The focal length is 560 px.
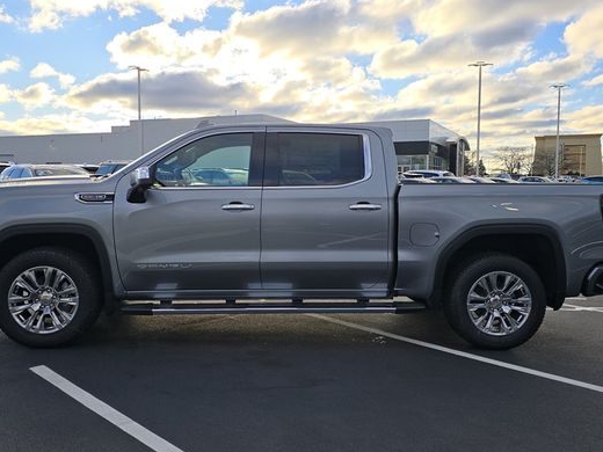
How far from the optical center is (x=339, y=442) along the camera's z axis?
11.5 ft

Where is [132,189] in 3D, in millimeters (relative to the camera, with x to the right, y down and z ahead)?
(-1520, -329, 4971)

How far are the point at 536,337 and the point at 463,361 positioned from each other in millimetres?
1235

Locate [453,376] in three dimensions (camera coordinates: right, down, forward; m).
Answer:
(1.26, 1.24, 4.71)

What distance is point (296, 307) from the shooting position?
5.11m

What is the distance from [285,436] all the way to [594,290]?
3342 mm

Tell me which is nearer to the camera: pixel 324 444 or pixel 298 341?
pixel 324 444

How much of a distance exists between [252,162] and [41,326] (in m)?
2.47

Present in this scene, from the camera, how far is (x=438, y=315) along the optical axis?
6715 mm

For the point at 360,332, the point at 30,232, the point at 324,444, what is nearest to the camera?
the point at 324,444

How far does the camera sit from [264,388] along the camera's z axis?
14.2 feet

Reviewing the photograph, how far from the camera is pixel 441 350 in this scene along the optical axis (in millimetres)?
5399

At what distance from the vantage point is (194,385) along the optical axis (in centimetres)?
437

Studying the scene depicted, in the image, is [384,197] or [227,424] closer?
[227,424]

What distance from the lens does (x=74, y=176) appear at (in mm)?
5681

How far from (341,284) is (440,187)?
1.27 m

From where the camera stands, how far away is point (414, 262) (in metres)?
5.18

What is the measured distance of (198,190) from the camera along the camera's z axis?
5.06 metres

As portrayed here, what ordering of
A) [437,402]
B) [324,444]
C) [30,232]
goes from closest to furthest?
[324,444] → [437,402] → [30,232]

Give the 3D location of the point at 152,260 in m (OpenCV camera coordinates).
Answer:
(-1.35, 0.31, 5.03)

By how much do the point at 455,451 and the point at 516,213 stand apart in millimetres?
2520

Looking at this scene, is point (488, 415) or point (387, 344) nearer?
point (488, 415)

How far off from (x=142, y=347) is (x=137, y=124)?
219ft
